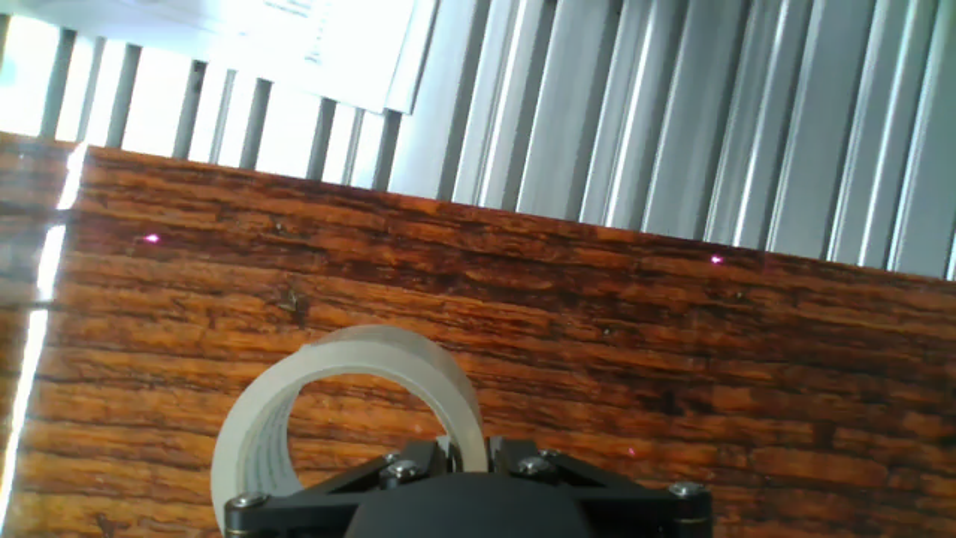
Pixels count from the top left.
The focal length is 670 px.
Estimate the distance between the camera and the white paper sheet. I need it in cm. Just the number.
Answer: 41.1
